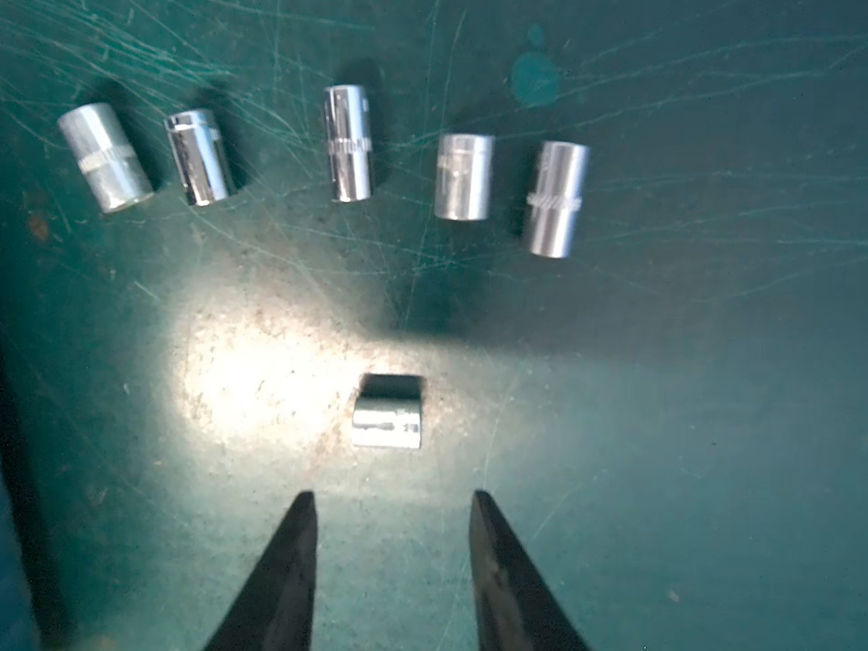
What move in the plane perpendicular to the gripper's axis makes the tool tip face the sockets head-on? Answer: The offset is 0.008 m to the left and 0.067 m up.
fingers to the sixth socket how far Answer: About 0.033 m.
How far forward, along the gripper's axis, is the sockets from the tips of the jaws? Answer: About 0.047 m, forward only.
